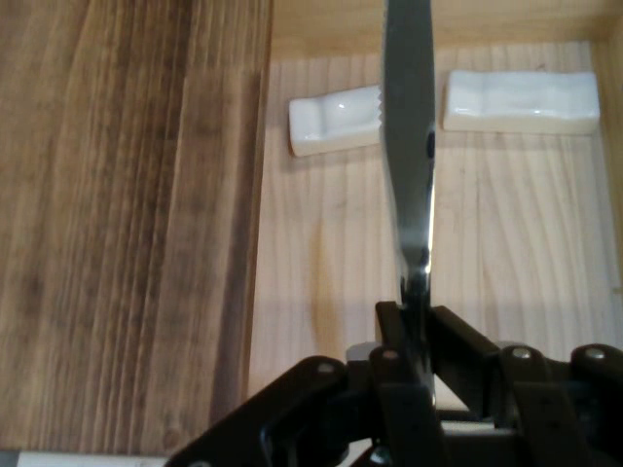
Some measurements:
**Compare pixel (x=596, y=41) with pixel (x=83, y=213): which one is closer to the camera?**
Pixel (x=83, y=213)

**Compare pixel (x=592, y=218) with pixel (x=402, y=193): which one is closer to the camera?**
Pixel (x=402, y=193)

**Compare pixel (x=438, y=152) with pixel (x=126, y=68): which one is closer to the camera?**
Pixel (x=126, y=68)

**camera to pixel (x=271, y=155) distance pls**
46.8 cm

